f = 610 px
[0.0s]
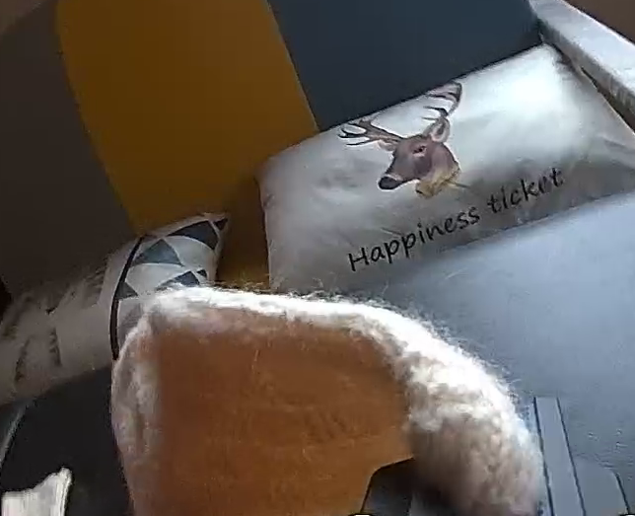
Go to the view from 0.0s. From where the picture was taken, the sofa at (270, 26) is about 87.5 cm away.
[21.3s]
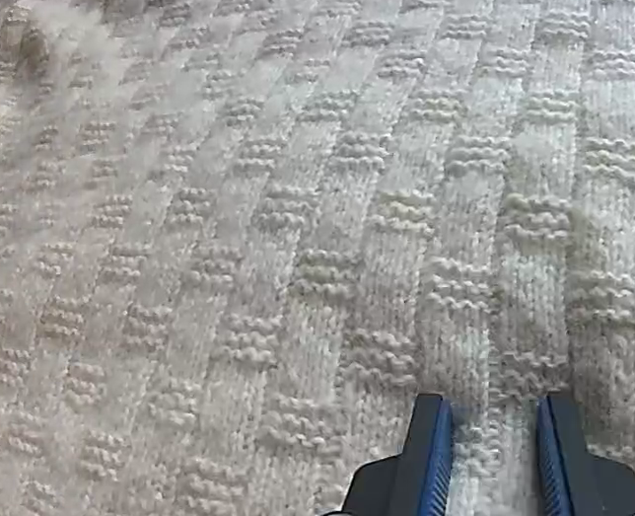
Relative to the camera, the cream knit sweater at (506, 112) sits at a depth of 14.9 cm.
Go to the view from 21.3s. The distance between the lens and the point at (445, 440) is 10.9 cm.
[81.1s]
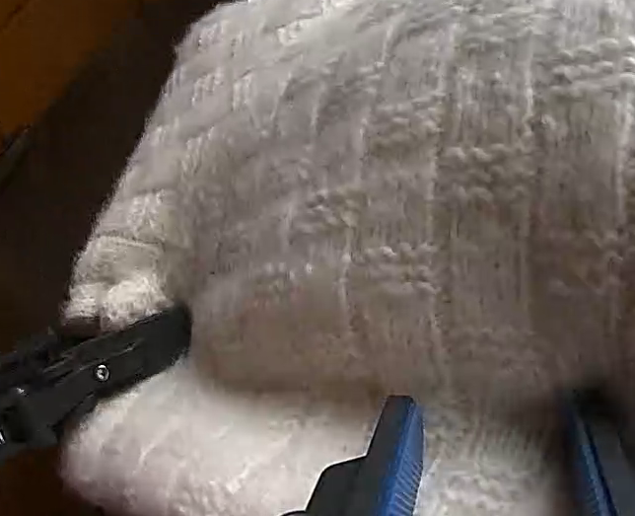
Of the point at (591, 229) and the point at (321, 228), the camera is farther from the point at (321, 228).
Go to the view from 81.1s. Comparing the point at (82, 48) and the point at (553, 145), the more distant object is the point at (82, 48).
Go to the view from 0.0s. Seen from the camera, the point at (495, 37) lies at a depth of 83.6 cm.
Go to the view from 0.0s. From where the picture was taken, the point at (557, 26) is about 75.5 cm away.
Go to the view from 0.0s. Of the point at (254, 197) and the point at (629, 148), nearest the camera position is the point at (629, 148).
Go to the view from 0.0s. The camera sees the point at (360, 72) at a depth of 88.2 cm.
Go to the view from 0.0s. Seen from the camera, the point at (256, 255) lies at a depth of 96.0 cm.
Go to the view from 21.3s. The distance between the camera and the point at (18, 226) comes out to 21.6 cm.
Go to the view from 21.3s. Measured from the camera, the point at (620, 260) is 11.4 cm away.
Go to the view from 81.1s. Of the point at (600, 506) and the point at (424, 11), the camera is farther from the point at (424, 11).
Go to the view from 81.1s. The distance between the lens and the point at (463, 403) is 11.0 cm.
